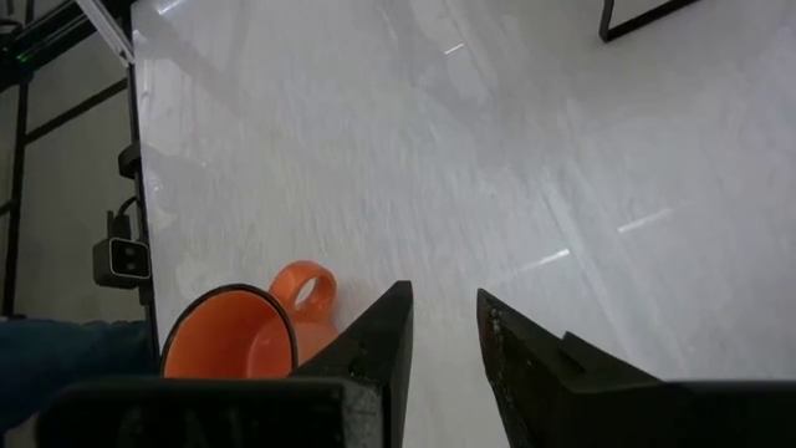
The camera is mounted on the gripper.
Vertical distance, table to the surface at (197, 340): 3.2 inches.
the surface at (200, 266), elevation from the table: 0.0 inches.
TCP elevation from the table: 8.9 inches.
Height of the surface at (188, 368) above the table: 3.3 inches.
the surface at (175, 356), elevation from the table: 3.7 inches.
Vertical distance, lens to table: 13.2 inches.
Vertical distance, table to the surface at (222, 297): 3.7 inches.
